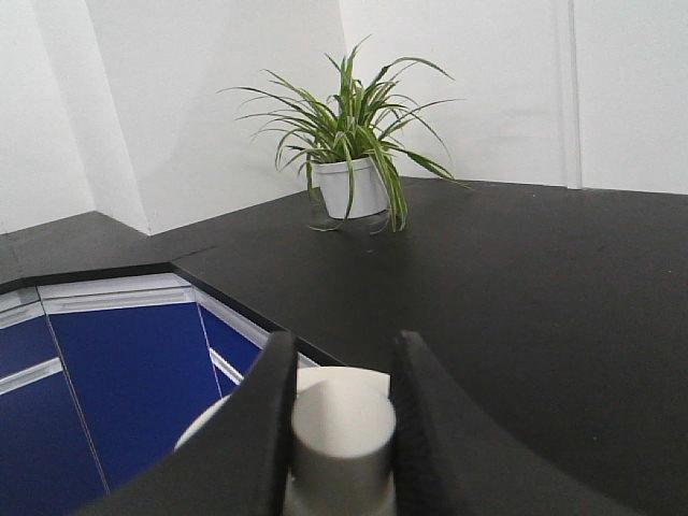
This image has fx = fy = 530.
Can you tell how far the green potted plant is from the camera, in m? 1.129
